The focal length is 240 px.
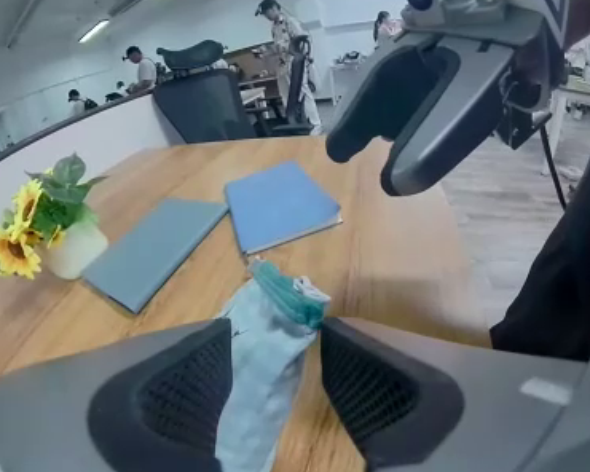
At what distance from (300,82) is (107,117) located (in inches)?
51.07

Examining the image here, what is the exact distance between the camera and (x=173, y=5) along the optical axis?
2886 millimetres

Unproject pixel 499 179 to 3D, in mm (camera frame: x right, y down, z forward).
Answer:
(1758, -422, 1683)

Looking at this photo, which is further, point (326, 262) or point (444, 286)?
point (326, 262)

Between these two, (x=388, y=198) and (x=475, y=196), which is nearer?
(x=388, y=198)

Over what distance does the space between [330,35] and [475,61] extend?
13.942 ft

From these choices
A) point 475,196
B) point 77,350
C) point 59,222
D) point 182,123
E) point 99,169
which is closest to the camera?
point 77,350

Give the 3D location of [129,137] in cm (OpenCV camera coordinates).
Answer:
(-63.5, -36.2, 75.2)

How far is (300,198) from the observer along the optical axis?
382 mm

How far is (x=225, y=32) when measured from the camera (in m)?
3.161

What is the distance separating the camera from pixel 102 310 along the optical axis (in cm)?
25.6

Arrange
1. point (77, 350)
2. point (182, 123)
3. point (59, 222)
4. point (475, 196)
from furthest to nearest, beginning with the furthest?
point (475, 196) > point (182, 123) > point (59, 222) > point (77, 350)

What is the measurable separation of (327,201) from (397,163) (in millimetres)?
277

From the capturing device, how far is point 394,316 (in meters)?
0.224

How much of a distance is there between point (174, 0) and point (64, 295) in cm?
537.0

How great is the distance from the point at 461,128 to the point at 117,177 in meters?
0.832

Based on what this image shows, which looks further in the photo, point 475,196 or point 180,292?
point 475,196

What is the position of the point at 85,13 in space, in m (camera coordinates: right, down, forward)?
(-3.853, -3.948, 2.299)

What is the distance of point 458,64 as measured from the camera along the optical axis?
8.9 centimetres

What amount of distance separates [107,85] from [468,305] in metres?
6.566

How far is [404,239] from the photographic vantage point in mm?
295

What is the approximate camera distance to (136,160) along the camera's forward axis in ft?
2.363

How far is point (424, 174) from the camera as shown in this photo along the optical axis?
8.3 centimetres
